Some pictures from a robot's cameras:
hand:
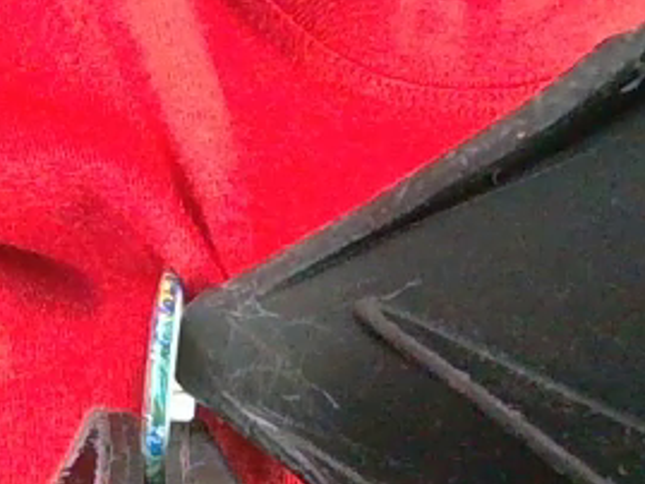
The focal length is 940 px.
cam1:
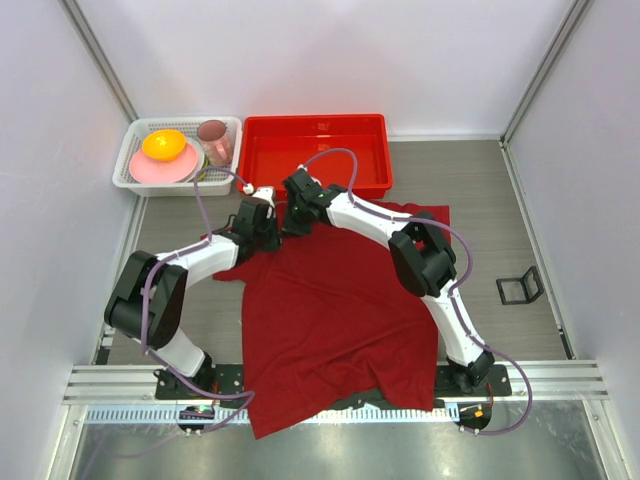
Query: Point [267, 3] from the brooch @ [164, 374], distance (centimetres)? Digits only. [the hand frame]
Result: 8.0
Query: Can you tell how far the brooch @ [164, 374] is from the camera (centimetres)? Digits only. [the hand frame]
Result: 12.8
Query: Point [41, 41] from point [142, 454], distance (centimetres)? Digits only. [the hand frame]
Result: 7.9
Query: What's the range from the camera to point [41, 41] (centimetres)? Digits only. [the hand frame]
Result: 16.3
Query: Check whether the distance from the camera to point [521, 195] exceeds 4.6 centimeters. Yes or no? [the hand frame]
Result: Yes
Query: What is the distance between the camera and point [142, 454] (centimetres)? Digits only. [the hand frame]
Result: 12.4
